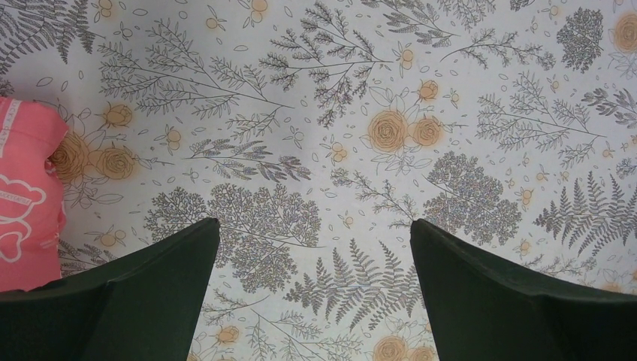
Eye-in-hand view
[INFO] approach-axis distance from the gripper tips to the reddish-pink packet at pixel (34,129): 7.8 centimetres.
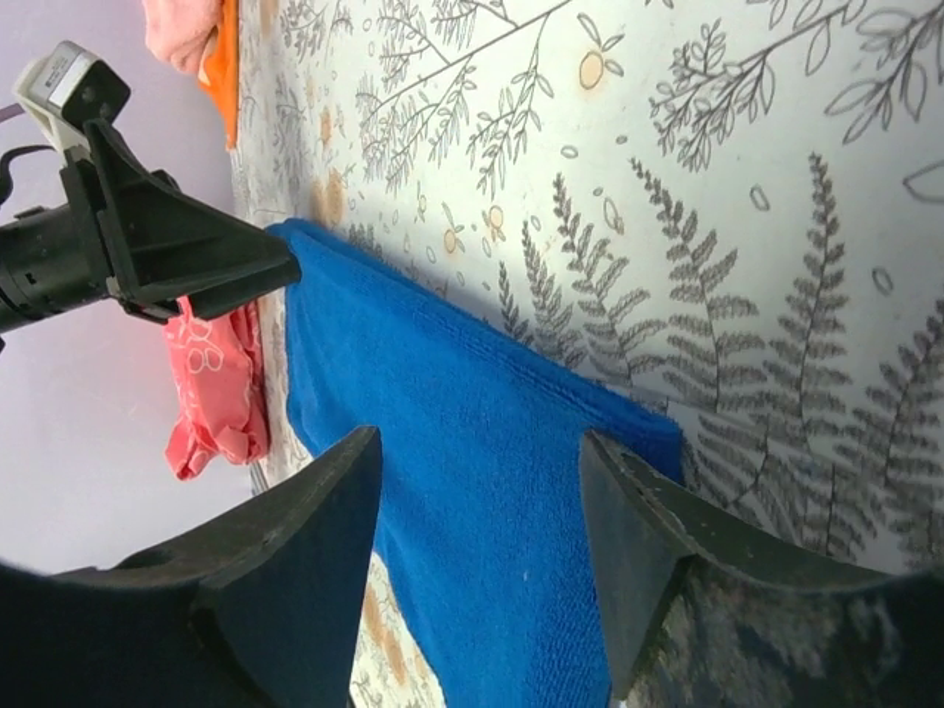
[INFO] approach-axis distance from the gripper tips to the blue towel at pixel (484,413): 3.2 centimetres.
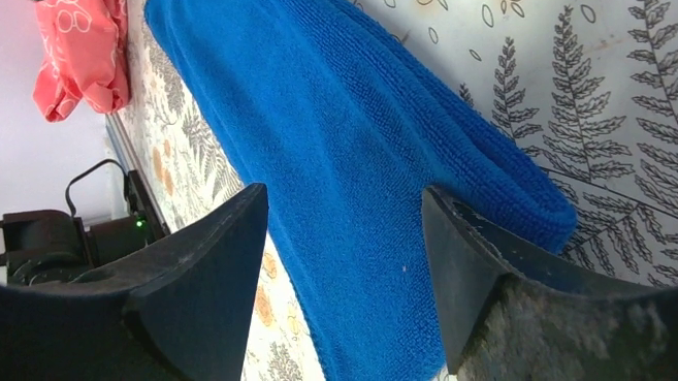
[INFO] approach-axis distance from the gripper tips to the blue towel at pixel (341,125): 4.1 centimetres.
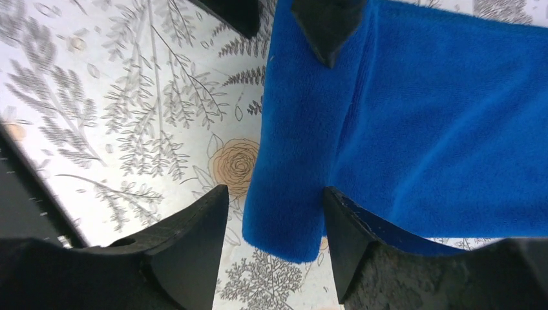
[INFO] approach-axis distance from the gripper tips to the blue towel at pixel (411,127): 4.9 centimetres.
